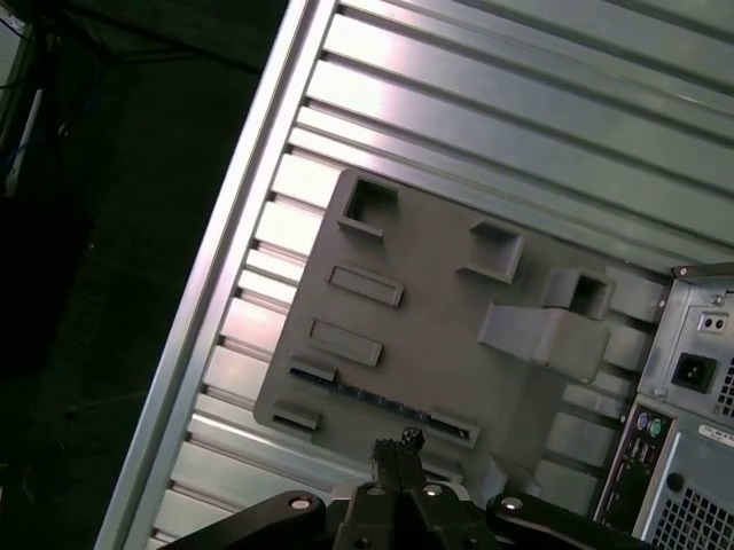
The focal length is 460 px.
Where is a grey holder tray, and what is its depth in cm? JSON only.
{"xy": [381, 354], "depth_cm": 34.5}
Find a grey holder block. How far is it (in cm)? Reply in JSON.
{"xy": [579, 291], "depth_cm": 33.6}
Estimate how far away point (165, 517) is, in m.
0.35
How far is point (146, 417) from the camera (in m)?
0.35
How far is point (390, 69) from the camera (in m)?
0.36
